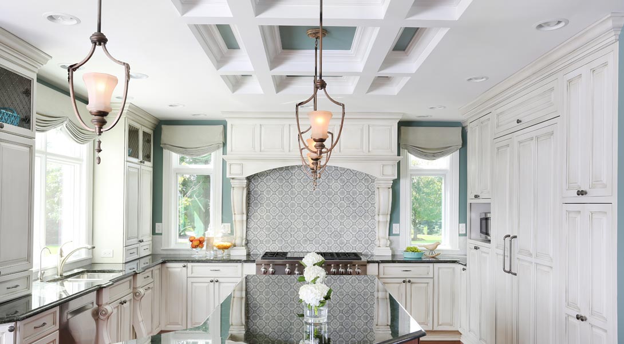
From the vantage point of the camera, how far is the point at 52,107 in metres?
3.89

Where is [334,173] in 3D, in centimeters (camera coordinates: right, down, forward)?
(27, 2, 579)

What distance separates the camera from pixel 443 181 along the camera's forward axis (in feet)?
19.5

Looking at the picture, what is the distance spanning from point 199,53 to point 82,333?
2.27 metres

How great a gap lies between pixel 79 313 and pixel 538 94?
376 cm

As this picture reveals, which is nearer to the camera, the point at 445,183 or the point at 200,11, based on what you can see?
the point at 200,11

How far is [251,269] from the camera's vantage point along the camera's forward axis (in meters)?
5.20

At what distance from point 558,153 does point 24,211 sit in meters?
3.55

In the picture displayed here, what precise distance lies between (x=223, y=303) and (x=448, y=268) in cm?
318

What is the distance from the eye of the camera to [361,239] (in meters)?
5.75

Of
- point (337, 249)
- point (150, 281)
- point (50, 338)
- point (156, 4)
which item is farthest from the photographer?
point (337, 249)

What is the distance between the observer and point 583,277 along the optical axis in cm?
278

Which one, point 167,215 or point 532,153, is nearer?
point 532,153

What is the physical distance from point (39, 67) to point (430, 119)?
13.9 ft

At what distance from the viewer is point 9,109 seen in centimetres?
292

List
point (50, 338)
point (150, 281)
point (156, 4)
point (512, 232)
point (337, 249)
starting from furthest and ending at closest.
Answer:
point (337, 249), point (150, 281), point (512, 232), point (50, 338), point (156, 4)

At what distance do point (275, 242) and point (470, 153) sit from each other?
2.53m

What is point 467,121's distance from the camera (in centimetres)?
532

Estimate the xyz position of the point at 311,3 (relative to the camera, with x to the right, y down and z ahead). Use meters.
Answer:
(0.00, -0.91, 2.53)

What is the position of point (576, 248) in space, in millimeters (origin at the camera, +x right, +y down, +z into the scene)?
(1621, 468, 2844)

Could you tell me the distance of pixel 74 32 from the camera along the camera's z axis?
273 centimetres

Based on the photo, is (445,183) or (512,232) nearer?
(512,232)

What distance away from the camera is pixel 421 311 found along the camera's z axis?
5.27 meters
